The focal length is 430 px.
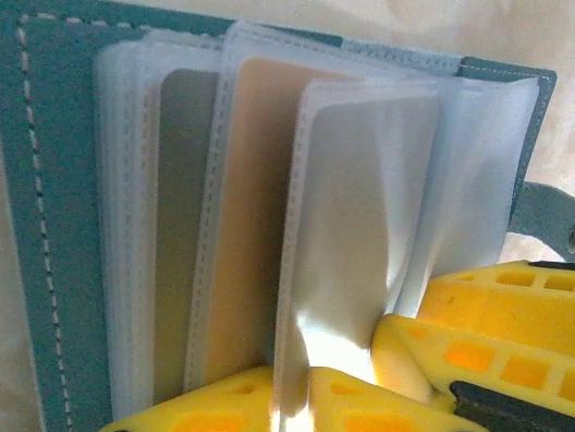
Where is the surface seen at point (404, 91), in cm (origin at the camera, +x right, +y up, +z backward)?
(2.6, 2.7, -9.5)

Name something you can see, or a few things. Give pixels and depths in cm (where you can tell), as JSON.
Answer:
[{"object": "empty clear sleeve", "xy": [362, 204]}, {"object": "slate-blue card holder", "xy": [46, 182], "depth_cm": 5.9}, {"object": "silvery card", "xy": [182, 215], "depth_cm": 6.9}, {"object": "tan card", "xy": [252, 215], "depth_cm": 7.7}]

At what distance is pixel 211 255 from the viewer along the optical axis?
0.245ft

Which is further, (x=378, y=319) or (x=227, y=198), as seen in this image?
(x=378, y=319)

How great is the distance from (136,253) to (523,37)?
139 mm

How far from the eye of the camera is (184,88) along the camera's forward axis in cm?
6.4

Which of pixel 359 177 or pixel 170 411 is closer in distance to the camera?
pixel 170 411

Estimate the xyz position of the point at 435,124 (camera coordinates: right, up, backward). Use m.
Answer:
(0.037, 0.023, -0.108)

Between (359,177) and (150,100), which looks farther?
(359,177)

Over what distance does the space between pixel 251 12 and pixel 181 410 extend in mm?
69

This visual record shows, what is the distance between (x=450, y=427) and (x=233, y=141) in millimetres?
56

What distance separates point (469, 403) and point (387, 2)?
0.086 meters

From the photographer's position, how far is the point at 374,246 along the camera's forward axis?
10.3 centimetres

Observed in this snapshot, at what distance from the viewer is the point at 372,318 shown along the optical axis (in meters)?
0.114

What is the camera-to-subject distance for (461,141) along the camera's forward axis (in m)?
0.117

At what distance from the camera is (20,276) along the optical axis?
65 millimetres

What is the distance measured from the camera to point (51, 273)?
63 mm

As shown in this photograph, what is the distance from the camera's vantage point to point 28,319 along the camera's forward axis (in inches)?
2.49
